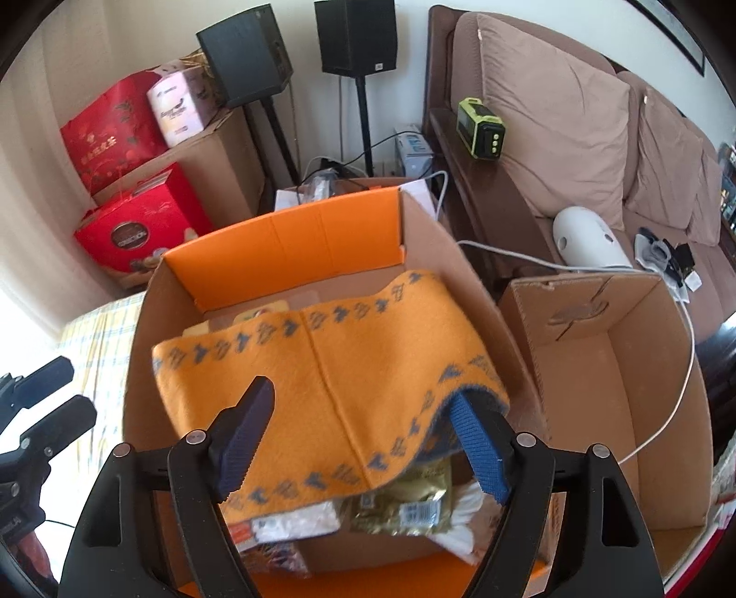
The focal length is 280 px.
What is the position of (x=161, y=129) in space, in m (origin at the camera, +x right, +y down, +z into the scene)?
(-0.426, -0.378, 0.403)

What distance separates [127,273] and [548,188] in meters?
1.05

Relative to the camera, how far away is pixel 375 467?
0.13 metres

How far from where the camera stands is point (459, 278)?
0.19m

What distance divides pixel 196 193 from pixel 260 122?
1.088 ft

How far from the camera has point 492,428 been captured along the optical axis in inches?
3.11

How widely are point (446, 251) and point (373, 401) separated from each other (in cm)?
11.8

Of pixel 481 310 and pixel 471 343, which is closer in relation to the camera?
pixel 471 343

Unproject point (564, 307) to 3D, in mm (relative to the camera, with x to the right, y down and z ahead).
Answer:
(207, 2, 234)

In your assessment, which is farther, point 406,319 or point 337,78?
point 337,78

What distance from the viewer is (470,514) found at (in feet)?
0.36

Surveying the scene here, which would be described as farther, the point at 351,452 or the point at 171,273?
the point at 171,273

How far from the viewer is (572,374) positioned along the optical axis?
0.28 m

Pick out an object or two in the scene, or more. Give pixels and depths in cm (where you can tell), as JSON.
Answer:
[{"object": "gold packet", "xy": [414, 502], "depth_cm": 14.5}, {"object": "white cable", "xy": [692, 353]}, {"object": "sofa", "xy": [575, 138], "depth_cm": 45.5}, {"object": "orange-lined cardboard box", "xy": [295, 239], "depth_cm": 24.8}, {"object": "empty brown cardboard box", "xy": [598, 368], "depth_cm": 27.8}, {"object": "orange cloth", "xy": [331, 368], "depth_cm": 16.7}]

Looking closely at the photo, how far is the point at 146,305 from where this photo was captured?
19.3 cm

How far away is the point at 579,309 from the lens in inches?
9.73

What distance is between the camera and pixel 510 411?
148mm

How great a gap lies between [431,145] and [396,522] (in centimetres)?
80.3
